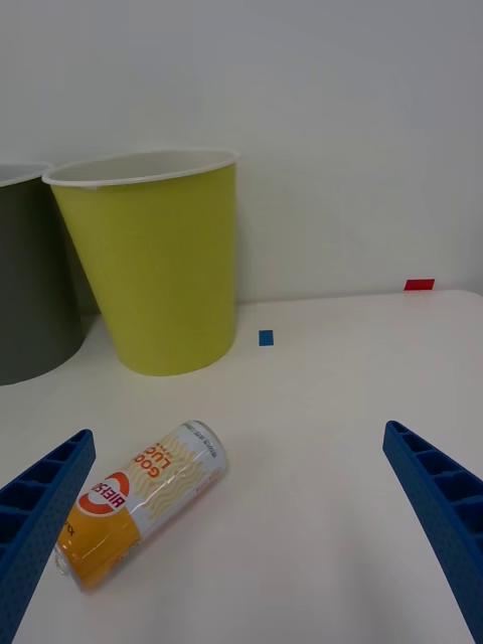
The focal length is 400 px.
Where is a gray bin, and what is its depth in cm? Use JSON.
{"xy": [39, 312], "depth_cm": 45.2}
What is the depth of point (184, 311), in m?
0.42
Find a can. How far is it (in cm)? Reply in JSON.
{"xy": [103, 526], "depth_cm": 25.8}
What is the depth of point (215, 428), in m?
0.39
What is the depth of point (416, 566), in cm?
26.7
